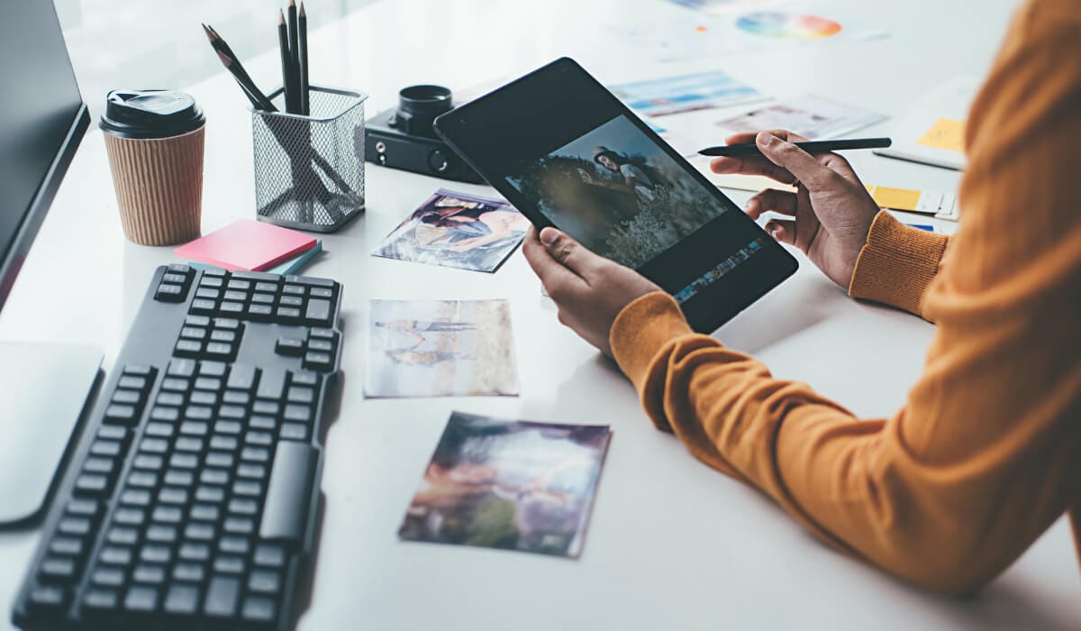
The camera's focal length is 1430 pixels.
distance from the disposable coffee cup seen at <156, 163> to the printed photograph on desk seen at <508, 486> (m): 0.37
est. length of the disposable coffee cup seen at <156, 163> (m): 0.11
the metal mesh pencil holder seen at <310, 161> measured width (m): 0.08
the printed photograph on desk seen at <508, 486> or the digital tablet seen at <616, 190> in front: printed photograph on desk
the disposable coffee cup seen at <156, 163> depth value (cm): 100
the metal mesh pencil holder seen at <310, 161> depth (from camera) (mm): 1059
